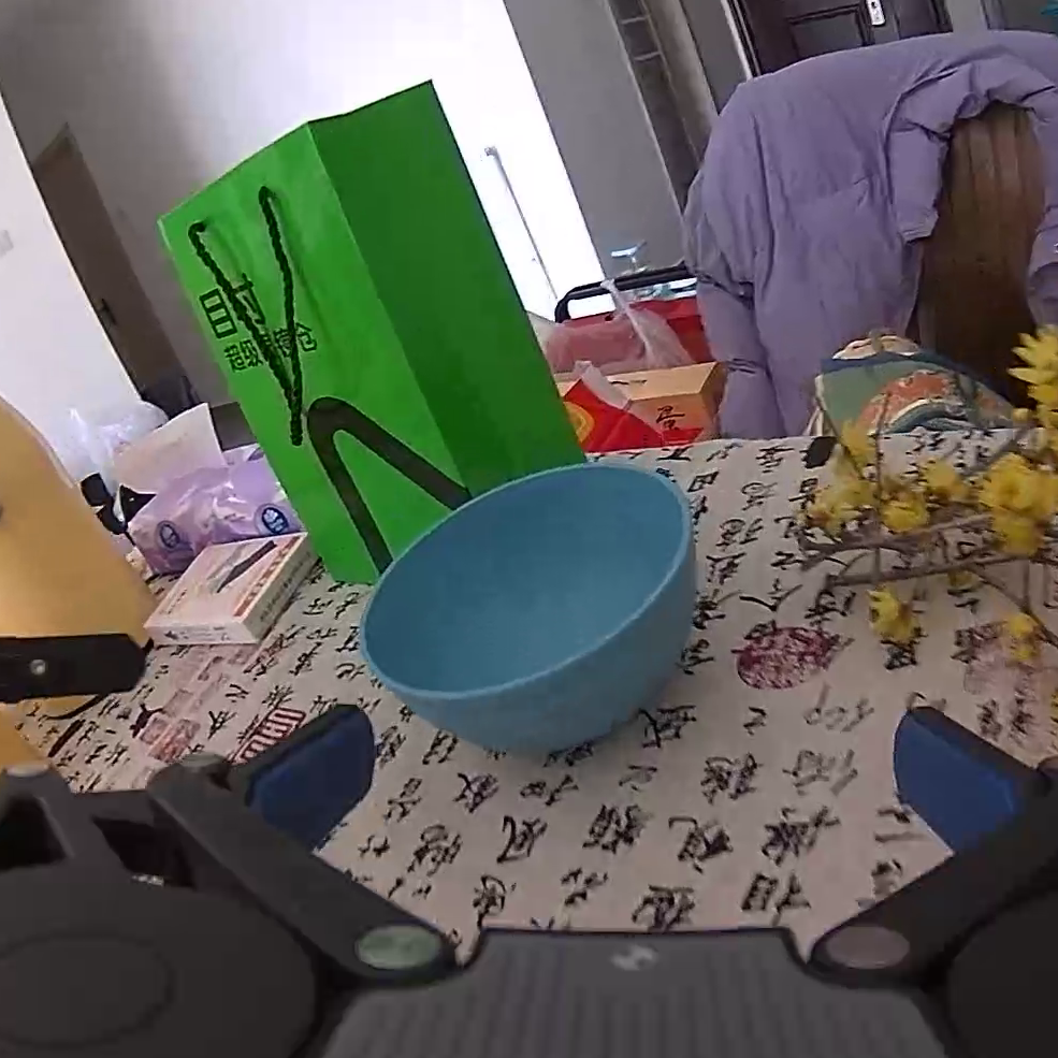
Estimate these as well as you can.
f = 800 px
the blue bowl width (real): 13.1 cm.
